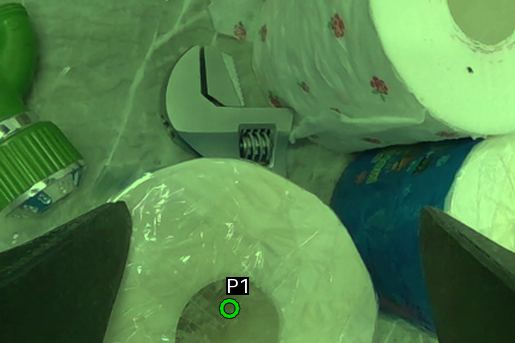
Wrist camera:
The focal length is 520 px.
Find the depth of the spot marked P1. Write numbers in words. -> sixteen centimetres
